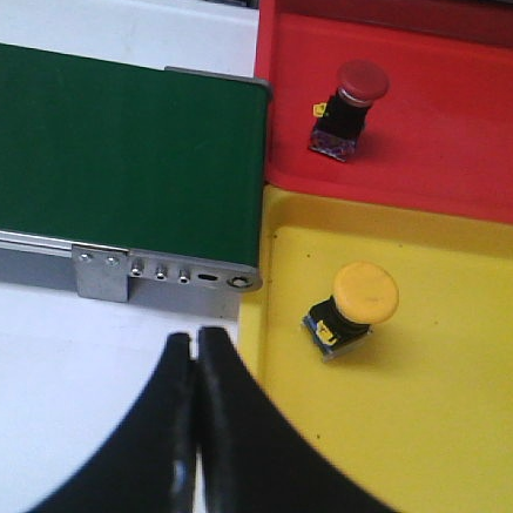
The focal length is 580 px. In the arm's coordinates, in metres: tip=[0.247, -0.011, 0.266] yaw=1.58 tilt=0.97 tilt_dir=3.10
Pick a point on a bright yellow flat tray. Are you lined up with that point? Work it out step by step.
Bright yellow flat tray: at (479, 396)
Where the gripper would land if it went straight down: below the picture
Gap right in the picture: about 0.199 m
Gap up in the picture: about 0.082 m
Picture right, in the arm's axes = (cos(yaw), sin(yaw)) = (cos(1.58), sin(1.58)) = (-0.009, 1.000)
Picture up, in the arm's axes = (-sin(yaw), cos(yaw)) = (-1.000, -0.009)
Move = gap right * picture right + gap up * picture up = 0.199 * (-0.009, 1.000) + 0.082 * (-1.000, -0.009) = (-0.084, 0.198) m
Goal = tip + move = (0.247, -0.011) + (-0.084, 0.198) = (0.163, 0.187) m
Distance to move = sqrt((-0.084)^2 + 0.198^2) = 0.215 m
Lined up (within 0.02 m)? 0.215 >= 0.02, so no
